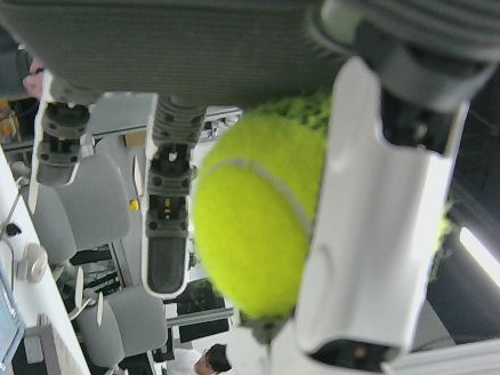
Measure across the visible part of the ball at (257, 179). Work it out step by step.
Physical size: about 4.4 cm
Edges: (238, 310), (269, 103)
Size in pixels = sqrt((269 - 238)^2 + (310 - 103)^2) = 209 px
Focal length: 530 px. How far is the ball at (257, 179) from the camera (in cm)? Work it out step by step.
Distance from the camera = focal length * physical size / size in pixels = 530 * 4.4 / 209 = 11.2 cm
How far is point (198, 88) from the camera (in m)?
0.103
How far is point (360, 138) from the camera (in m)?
0.076
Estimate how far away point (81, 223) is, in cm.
220.2
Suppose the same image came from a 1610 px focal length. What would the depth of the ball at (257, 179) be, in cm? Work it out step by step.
Distance from the camera = focal length * physical size / size in pixels = 1610 * 4.4 / 209 = 33.9 cm
